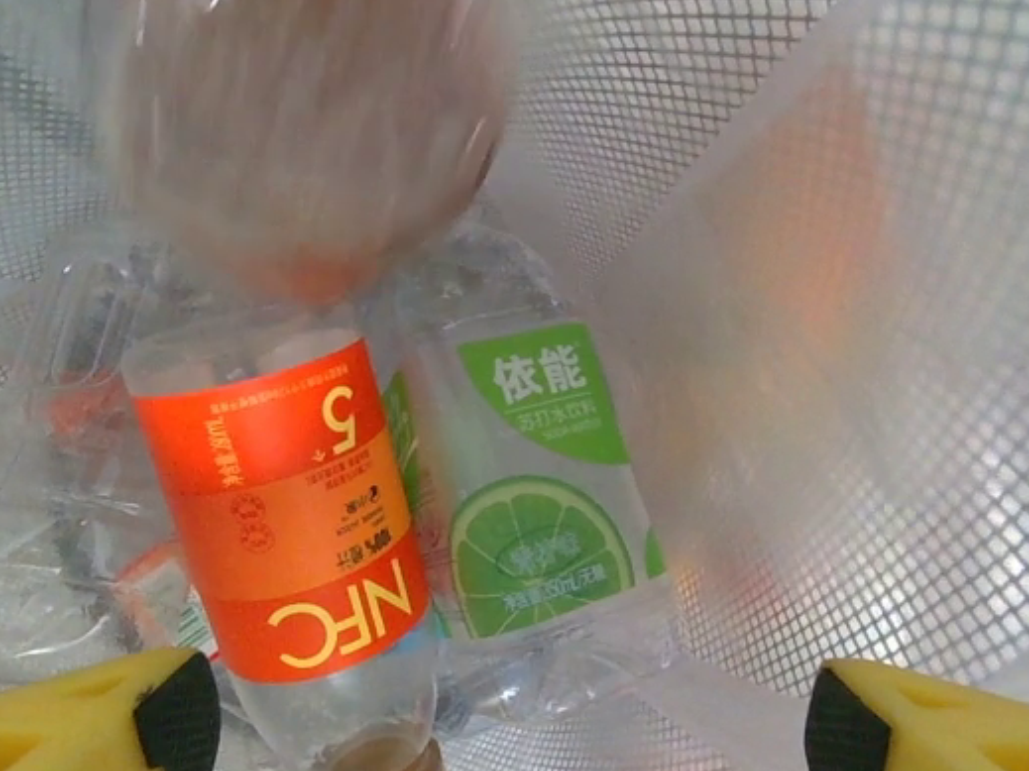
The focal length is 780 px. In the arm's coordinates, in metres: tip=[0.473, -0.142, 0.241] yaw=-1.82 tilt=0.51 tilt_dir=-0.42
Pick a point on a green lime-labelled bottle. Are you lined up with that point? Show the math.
Green lime-labelled bottle: at (530, 480)
Spot straight below the gripper: (472, 563)
Error right in the picture ≈ 0.014 m
Error up in the picture ≈ 0.020 m
Picture right, in the arm's axes = (cos(yaw), sin(yaw)) = (cos(-1.82), sin(-1.82)) = (-0.247, -0.969)
Picture up, in the arm's axes = (-sin(yaw), cos(yaw)) = (0.969, -0.247)
Move = error right × picture right + error up × picture up = 0.014 × (-0.247, -0.969) + 0.020 × (0.969, -0.247) = (0.016, -0.019) m
Target = tip + move = (0.473, -0.142) + (0.016, -0.019) = (0.489, -0.161) m
Distance to move = √(0.016² + (-0.019)²) = 0.025 m
Lined up (within 0.02 m)? 0.025 ≥ 0.02, so no
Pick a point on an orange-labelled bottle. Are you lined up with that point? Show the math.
Orange-labelled bottle: at (292, 520)
Spot straight below the gripper: (472, 563)
Error right in the picture ≈ -0.043 m
Error up in the picture ≈ 0.011 m
Picture right, in the arm's axes = (cos(yaw), sin(yaw)) = (cos(-1.82), sin(-1.82)) = (-0.247, -0.969)
Picture up, in the arm's axes = (-sin(yaw), cos(yaw)) = (0.969, -0.247)
Move = error right × picture right + error up × picture up = -0.043 × (-0.247, -0.969) + 0.011 × (0.969, -0.247) = (0.021, 0.039) m
Target = tip + move = (0.473, -0.142) + (0.021, 0.039) = (0.494, -0.103) m
Distance to move = √(0.021² + 0.039²) = 0.044 m
Lined up (within 0.02 m)? 0.044 ≥ 0.02, so no
